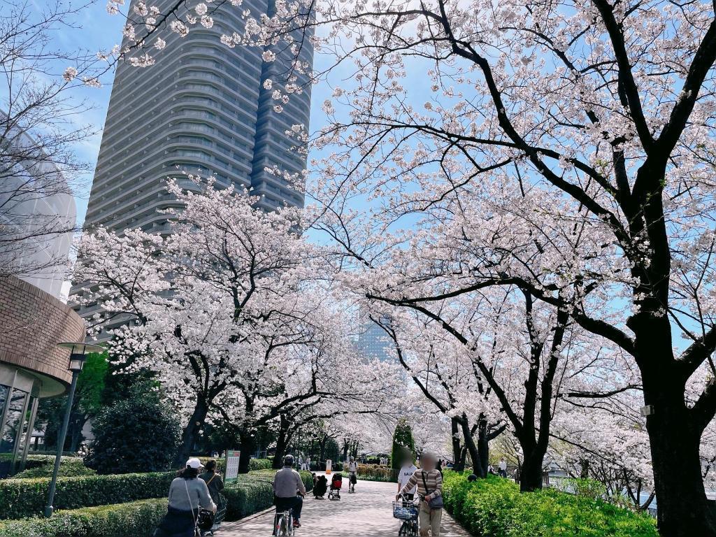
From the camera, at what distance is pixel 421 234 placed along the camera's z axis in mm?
12672

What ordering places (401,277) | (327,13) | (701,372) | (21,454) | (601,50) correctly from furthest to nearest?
(701,372) → (21,454) → (401,277) → (601,50) → (327,13)

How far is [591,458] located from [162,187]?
228ft

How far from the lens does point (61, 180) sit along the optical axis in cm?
855

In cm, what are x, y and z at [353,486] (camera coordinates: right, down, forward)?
(-24, 1161, 2636)

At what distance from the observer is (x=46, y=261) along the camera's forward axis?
14.4 meters

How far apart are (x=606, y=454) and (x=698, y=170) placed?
15.4m

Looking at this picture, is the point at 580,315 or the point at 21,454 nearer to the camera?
the point at 580,315

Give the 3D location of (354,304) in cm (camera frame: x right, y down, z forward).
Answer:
(-10, 109, 1495)

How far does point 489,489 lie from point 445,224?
614 centimetres

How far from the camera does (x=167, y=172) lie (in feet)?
249

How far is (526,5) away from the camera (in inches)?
275

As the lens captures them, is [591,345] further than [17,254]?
Yes

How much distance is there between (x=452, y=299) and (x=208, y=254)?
8699 millimetres

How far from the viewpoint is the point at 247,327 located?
46.6ft

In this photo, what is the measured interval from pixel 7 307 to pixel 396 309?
35.4 ft

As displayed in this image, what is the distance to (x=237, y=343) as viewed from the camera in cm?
1333

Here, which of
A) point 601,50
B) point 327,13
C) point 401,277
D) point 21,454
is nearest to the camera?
point 327,13

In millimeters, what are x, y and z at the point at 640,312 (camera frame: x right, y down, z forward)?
(3427, 538, 5992)

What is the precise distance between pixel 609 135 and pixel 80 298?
16.5 metres

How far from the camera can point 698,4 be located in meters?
7.51

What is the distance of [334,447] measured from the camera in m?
61.8

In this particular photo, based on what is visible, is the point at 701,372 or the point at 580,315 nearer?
the point at 580,315
